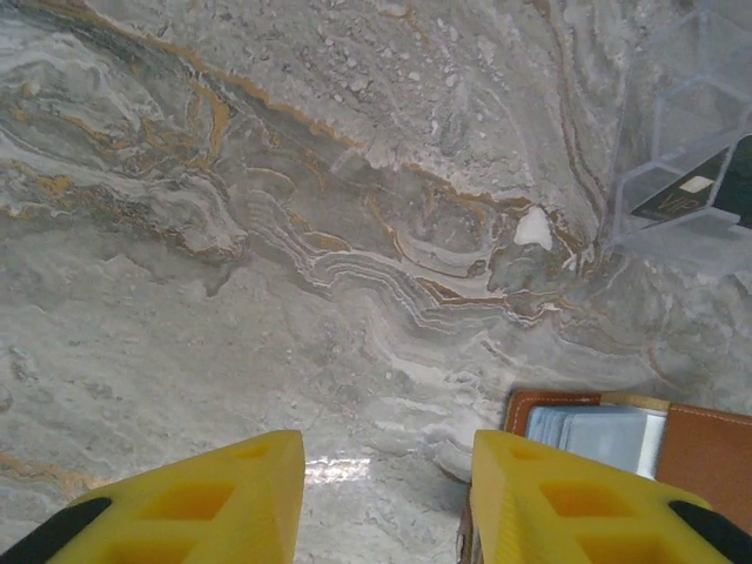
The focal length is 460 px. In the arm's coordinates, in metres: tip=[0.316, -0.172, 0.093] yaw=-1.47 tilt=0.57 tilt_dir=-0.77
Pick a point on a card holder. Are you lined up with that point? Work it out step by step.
Card holder: at (617, 434)
Where the gripper would land: (291, 364)
Offset right in the picture ≈ 0.153 m
Offset up in the picture ≈ -0.051 m
Picture right, in the arm's axes = (cos(yaw), sin(yaw)) = (cos(-1.47), sin(-1.47)) = (0.101, -0.995)
Picture up, in the arm's axes = (-sin(yaw), cos(yaw)) = (0.995, 0.101)
Move = offset right · picture right + offset up · picture up = 0.153 · (0.101, -0.995) + (-0.051) · (0.995, 0.101) = (-0.035, -0.157) m
Goal = tip + move = (0.316, -0.172) + (-0.035, -0.157) = (0.281, -0.329) m
Length of the move = √((-0.035)² + (-0.157)²) = 0.161 m
Lined up (within 0.02 m)? 0.161 ≥ 0.02, so no
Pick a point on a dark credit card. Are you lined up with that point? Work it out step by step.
Dark credit card: at (692, 193)
Where the gripper would land: (291, 364)
Offset right in the picture ≈ 0.158 m
Offset up in the picture ≈ 0.061 m
Picture right, in the arm's axes = (cos(yaw), sin(yaw)) = (cos(-1.47), sin(-1.47)) = (0.101, -0.995)
Picture up, in the arm's axes = (-sin(yaw), cos(yaw)) = (0.995, 0.101)
Move = offset right · picture right + offset up · picture up = 0.158 · (0.101, -0.995) + 0.061 · (0.995, 0.101) = (0.077, -0.151) m
Goal = tip + move = (0.316, -0.172) + (0.077, -0.151) = (0.393, -0.323) m
Length of the move = √(0.077² + (-0.151)²) = 0.169 m
Lined up (within 0.02 m)? 0.169 ≥ 0.02, so no
